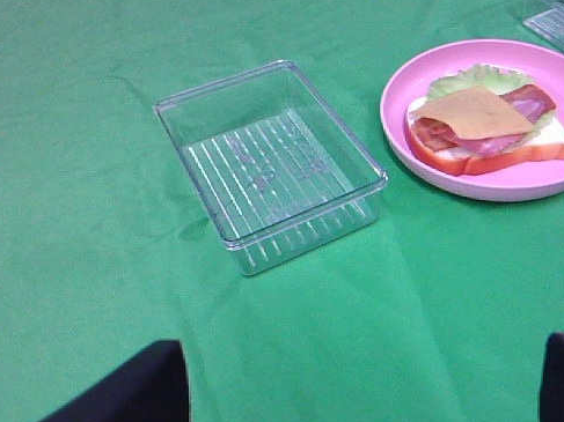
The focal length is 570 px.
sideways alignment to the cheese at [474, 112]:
10.5 cm to the right.
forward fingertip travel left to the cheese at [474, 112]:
40.7 cm.
